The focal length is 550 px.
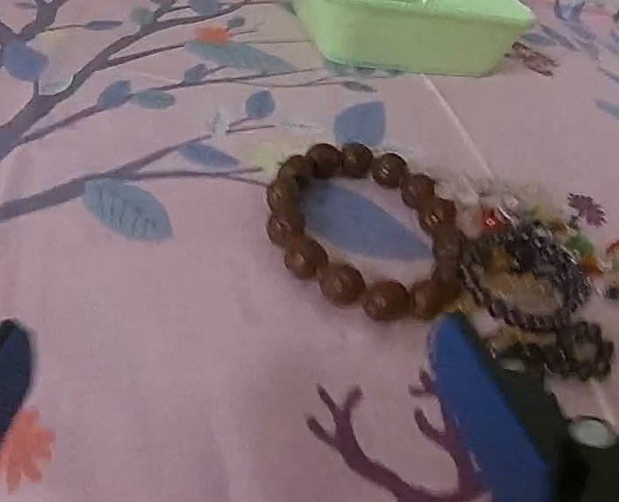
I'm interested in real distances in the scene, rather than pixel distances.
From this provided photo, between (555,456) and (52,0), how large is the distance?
1.364ft

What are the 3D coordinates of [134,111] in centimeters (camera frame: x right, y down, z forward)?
(-9.0, -7.2, 26.6)

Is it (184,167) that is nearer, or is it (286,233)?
(286,233)

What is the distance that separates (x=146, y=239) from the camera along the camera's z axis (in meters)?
0.212

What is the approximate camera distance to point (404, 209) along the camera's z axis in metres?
0.254

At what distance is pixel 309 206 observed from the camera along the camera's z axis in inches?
9.59

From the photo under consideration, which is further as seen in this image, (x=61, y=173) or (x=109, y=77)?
(x=109, y=77)

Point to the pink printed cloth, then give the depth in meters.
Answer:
(138, 249), 0.208 meters

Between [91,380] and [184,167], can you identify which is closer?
[91,380]

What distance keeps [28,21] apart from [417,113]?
0.269m

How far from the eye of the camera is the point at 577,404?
0.651 ft

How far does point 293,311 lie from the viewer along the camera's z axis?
20.4 centimetres

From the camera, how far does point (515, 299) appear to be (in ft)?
0.716

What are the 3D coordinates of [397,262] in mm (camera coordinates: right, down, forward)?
(38, 6, 231)

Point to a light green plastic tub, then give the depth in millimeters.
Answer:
[400,14], 303 millimeters

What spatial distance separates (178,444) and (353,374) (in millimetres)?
66

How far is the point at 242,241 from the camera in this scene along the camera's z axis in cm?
22.2

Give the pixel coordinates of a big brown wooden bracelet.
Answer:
[352,231]

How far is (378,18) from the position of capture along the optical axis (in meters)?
0.303

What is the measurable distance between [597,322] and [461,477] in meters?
0.109
